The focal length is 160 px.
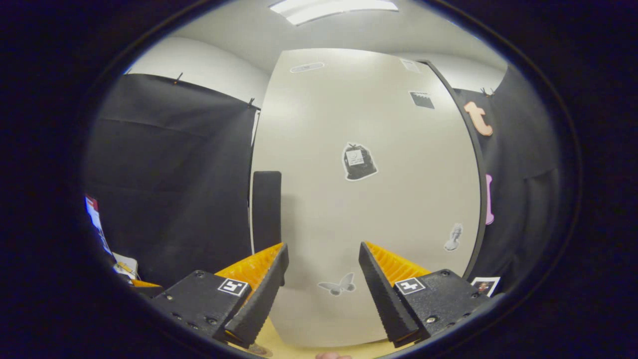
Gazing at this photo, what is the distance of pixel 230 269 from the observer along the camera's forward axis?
0.277 ft

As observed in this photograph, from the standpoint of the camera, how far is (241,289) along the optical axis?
5.9 centimetres

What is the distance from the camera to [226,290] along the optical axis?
53mm

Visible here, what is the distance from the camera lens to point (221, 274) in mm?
75

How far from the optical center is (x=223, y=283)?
6.0cm

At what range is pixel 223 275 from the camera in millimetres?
75

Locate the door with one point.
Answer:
(369, 209)
